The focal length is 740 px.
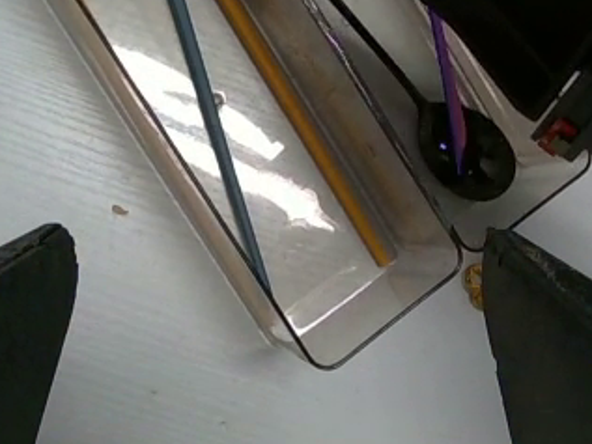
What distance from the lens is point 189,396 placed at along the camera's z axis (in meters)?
0.328

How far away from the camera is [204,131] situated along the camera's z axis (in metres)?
0.332

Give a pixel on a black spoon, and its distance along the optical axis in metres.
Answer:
[475, 165], 0.349 metres

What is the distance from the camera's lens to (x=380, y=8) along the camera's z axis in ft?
1.180

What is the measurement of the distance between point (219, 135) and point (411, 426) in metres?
0.166

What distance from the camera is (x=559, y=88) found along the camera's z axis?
24.5cm

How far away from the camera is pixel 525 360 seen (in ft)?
0.400

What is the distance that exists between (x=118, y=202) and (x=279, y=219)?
0.239 feet

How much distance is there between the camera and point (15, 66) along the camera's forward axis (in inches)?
12.22

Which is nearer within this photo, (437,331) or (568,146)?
(568,146)

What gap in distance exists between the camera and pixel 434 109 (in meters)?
0.351

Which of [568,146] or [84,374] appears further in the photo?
[84,374]

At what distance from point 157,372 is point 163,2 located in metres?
0.165

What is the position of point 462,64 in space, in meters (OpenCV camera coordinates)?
(0.085, -0.081, 0.371)

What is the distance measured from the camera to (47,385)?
138mm

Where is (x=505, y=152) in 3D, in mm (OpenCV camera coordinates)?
(102, -34, 356)

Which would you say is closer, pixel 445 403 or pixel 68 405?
pixel 68 405

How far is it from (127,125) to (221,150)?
0.043 m
